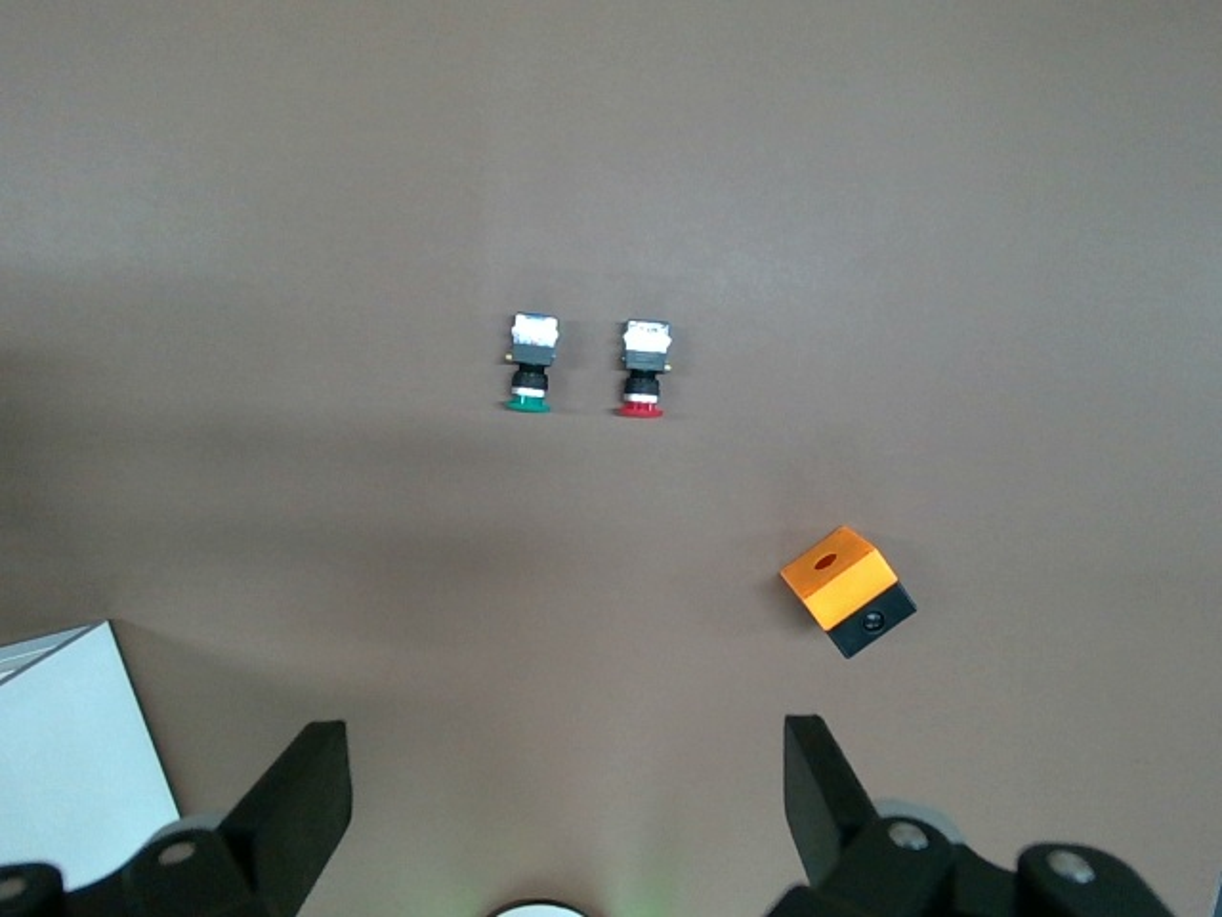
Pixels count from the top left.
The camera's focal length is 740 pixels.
Q1. Jaw opening for the orange block seen at (842, 572)?
A1. 7.0 cm

